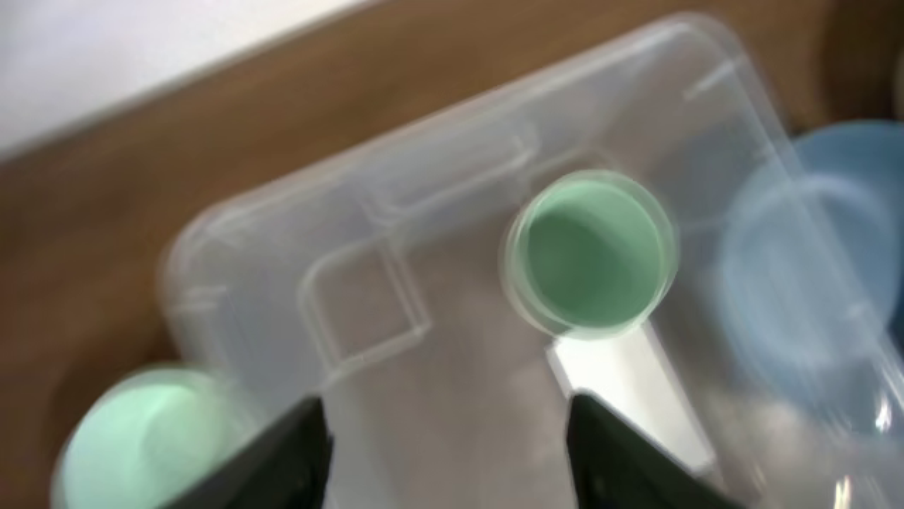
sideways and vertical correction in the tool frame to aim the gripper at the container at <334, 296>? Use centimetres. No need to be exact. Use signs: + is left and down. [+9, +10]
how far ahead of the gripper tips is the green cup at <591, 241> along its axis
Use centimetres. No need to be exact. 17
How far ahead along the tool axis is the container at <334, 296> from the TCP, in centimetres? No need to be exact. 21
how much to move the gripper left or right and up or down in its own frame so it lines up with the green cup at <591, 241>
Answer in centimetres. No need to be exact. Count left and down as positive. [-8, +4]
